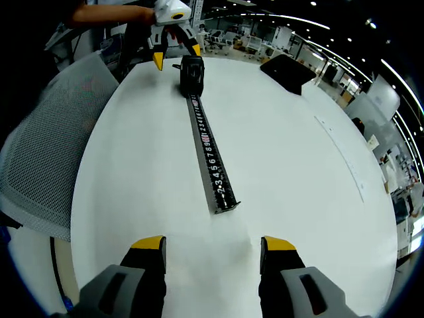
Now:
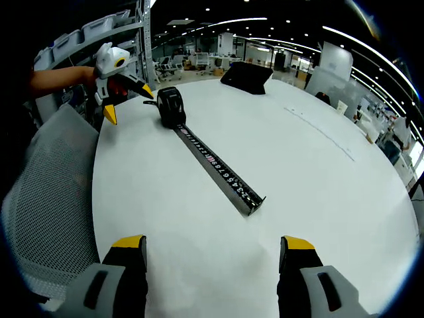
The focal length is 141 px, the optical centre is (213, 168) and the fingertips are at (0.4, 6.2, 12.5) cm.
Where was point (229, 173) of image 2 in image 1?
[216, 161]
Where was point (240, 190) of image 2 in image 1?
[218, 183]
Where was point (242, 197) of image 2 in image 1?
[216, 191]
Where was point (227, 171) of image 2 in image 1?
[215, 158]
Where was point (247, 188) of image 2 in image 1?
[227, 184]
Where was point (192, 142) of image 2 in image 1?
[196, 115]
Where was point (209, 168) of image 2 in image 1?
[198, 148]
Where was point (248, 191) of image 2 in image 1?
[226, 188]
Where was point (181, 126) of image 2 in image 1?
[194, 97]
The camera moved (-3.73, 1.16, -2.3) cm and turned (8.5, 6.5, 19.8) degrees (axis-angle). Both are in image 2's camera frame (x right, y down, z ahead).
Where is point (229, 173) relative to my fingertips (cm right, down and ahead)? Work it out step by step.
Match in image 1: (216, 161)
Lens distortion: small
With the camera's turn undone = (216, 161) rotated by (-8.5, -6.5, -19.8) degrees = (201, 184)
Parallax in x = 201 - 229 = -28 px
Pixels from centre = 201 - 213 = -12 px
Depth = (focal length * move right - pixels from centre * move ahead) / parallax = (141 * (-3.73) - (-12) * (-2.3)) / (-28) = (-525.93 - 27.6) / (-28) = -553.53 / (-28) = 19.8 cm
Right of the camera = (x - centre x) * depth / focal length = (229 - 213) * 19.8 / 141 = 2.2 cm
Down from the camera = (y - centre y) * depth / focal length = (173 - 168) * 19.8 / 141 = 0.7 cm
Offset = (right, down, depth) - fingertips = (2.2, 0.7, 19.8) - (0.4, 6.2, 12.5) = (1.8, -5.5, 7.3) cm
If I closed now, would that point be between the fingertips? no
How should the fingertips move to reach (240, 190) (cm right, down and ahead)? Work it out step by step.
Match in image 1: (218, 183)
Lens distortion: small
With the camera's turn undone = (218, 183) rotated by (-8.5, -6.5, -19.8) degrees = (211, 204)
Parallax in x = 211 - 240 = -29 px
Pixels from centre = 211 - 213 = -2 px
Depth = (focal length * move right - pixels from centre * move ahead) / parallax = (141 * (-3.73) - (-2) * (-2.3)) / (-29) = (-525.93 - 4.6) / (-29) = -530.53 / (-29) = 18.3 cm
Right of the camera = (x - centre x) * depth / focal length = (240 - 213) * 18.3 / 141 = 3.5 cm
Down from the camera = (y - centre y) * depth / focal length = (190 - 168) * 18.3 / 141 = 2.9 cm
Offset = (right, down, depth) - fingertips = (3.5, 2.9, 18.3) - (0.4, 6.2, 12.5) = (3.1, -3.3, 5.8) cm
If I closed now, would that point be between the fingertips? no
